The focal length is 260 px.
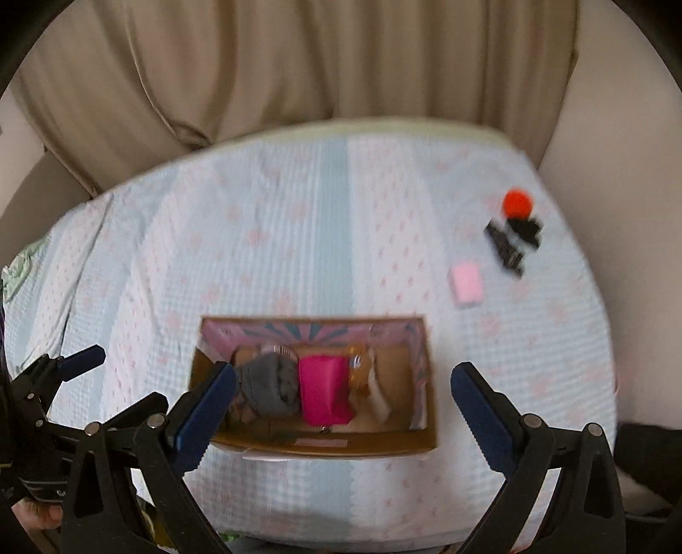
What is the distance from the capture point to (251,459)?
315mm

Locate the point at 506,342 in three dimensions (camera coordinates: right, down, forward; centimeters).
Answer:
(27.3, 9.2, 36.2)

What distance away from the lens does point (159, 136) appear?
25.36 inches

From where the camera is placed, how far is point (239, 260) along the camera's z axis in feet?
1.602

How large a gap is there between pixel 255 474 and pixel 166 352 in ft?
0.915

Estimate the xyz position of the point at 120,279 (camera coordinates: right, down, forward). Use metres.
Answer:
(-0.577, -0.019, 0.509)

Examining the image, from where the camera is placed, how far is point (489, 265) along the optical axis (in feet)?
1.406

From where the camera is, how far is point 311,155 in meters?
0.618

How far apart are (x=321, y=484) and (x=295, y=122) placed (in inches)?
36.56

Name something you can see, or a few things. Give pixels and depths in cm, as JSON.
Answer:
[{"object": "black cloth", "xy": [505, 246], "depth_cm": 41.9}, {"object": "cardboard box", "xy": [420, 439], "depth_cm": 25.8}, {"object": "brown plush toy", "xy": [360, 371], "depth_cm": 34.7}, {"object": "magenta pouch", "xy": [322, 394], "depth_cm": 31.4}, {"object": "orange pom-pom", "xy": [517, 203], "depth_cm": 43.5}]

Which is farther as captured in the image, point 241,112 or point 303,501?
point 241,112

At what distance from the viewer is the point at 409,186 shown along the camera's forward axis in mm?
531

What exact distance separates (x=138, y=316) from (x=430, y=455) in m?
0.620

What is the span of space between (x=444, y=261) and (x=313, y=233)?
0.251m

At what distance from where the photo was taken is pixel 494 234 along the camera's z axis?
44.0 cm

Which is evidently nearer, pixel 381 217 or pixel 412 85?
pixel 381 217

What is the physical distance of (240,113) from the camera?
25.75 inches

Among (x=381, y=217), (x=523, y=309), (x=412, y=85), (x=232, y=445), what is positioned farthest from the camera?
(x=412, y=85)
